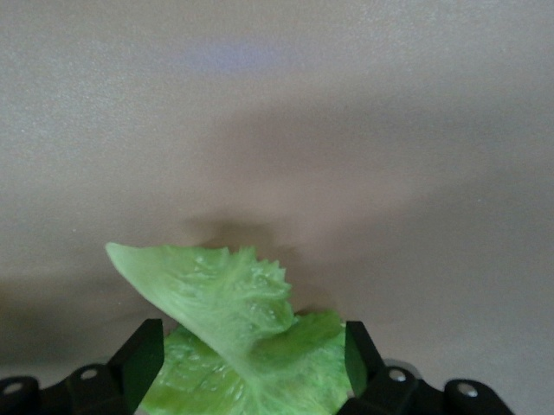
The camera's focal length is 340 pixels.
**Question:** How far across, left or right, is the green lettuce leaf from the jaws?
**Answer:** 0.4 cm to the left.

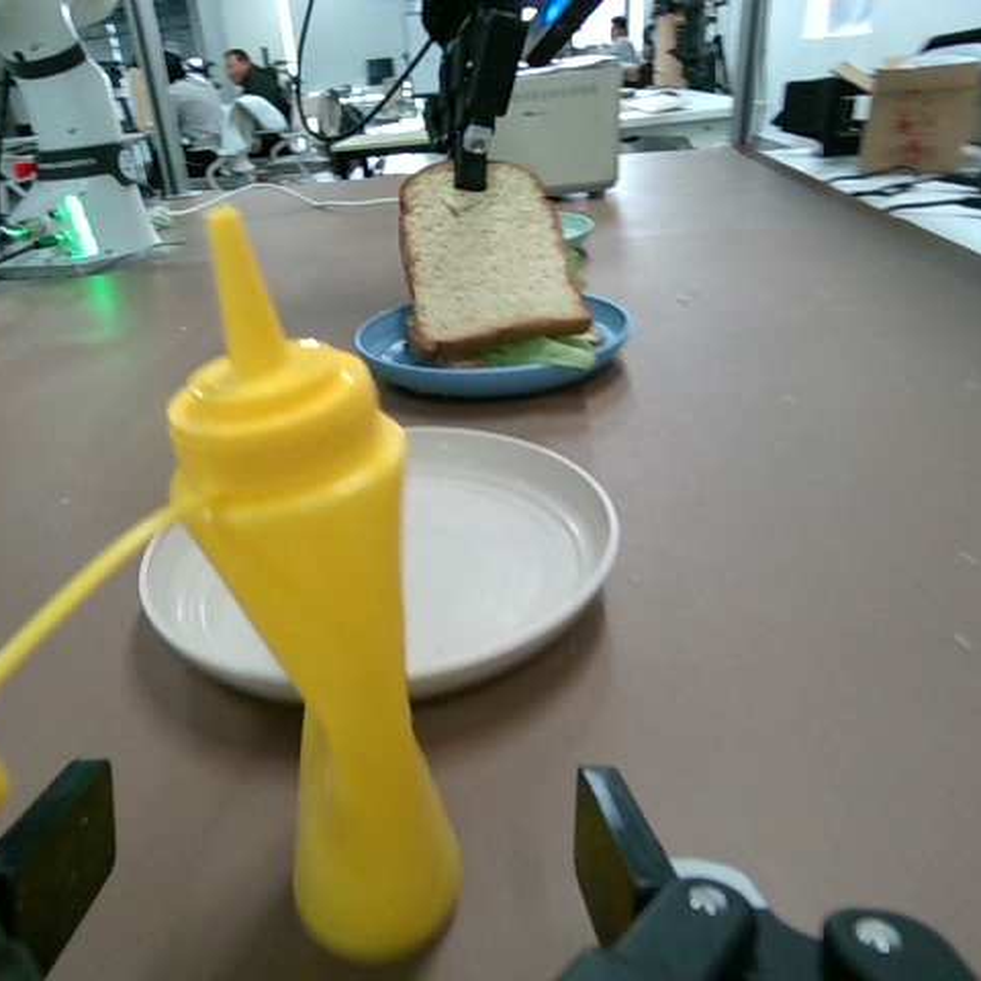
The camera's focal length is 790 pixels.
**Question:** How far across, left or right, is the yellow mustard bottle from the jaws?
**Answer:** 0.6 cm to the left.

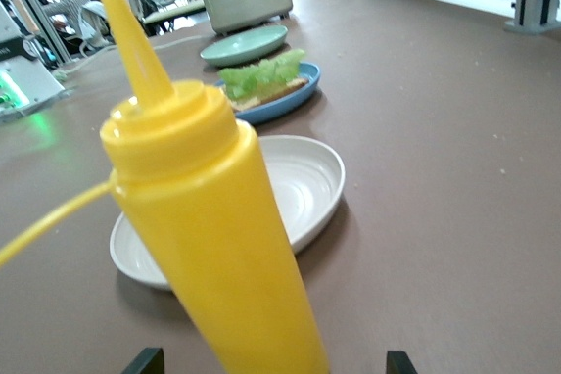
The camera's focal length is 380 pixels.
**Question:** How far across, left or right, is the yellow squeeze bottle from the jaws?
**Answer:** 1.9 cm to the left.

